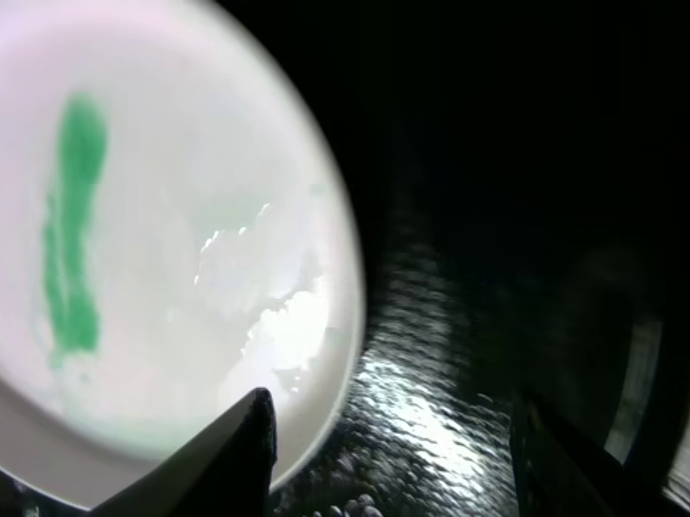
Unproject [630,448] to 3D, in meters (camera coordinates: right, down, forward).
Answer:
(0.089, 0.060, 0.138)

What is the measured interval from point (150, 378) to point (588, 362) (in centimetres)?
15.3

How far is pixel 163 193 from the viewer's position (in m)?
0.156

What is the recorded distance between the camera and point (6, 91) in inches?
6.35

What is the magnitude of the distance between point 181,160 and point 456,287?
94 millimetres

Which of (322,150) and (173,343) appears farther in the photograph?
(173,343)

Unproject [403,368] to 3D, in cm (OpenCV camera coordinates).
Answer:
(1.9, 3.6, 15.1)

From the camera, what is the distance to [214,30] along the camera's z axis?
0.453 feet

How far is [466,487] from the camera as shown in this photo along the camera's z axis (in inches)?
6.16

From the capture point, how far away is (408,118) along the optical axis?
0.132m

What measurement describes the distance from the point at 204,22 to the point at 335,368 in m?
0.112

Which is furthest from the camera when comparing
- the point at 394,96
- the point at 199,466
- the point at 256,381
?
the point at 256,381

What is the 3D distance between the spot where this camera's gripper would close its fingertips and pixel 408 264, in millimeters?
60

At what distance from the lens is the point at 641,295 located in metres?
0.126

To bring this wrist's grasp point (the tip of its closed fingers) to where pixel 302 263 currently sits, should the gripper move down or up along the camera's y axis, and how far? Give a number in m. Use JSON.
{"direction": "up", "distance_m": 0.033}

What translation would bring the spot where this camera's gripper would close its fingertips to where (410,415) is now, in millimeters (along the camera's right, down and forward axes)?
(14, 18, 60)

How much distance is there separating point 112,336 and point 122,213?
0.158 feet

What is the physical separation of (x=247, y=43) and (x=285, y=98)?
0.062ft

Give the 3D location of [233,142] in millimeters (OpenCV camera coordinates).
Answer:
(-33, -35, 145)

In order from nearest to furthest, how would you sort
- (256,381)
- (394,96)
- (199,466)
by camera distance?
(199,466) → (394,96) → (256,381)

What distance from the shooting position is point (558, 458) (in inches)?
2.67

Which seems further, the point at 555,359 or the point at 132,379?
the point at 132,379

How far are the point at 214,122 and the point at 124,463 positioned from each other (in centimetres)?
14.1

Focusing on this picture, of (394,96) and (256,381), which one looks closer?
(394,96)

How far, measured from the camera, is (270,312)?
0.156 meters

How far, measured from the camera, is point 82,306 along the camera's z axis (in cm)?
17.9

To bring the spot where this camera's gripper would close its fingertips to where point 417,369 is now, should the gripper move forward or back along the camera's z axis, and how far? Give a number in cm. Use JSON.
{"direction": "forward", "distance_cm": 5.6}
